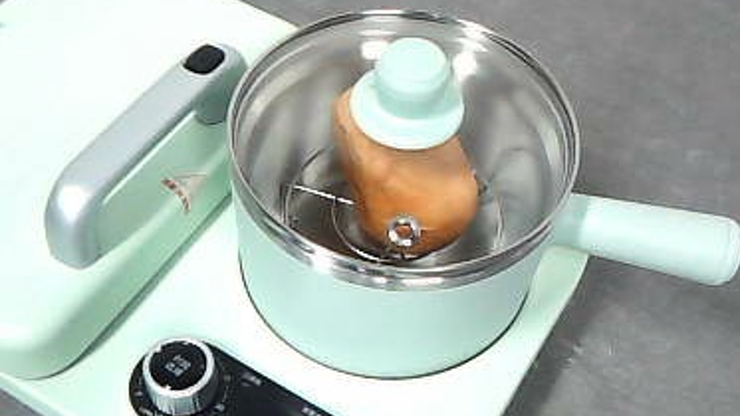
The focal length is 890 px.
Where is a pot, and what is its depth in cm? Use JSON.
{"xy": [368, 312], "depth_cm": 38.3}
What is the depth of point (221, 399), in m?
0.42
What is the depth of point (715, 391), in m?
0.50
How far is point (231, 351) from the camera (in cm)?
43.7
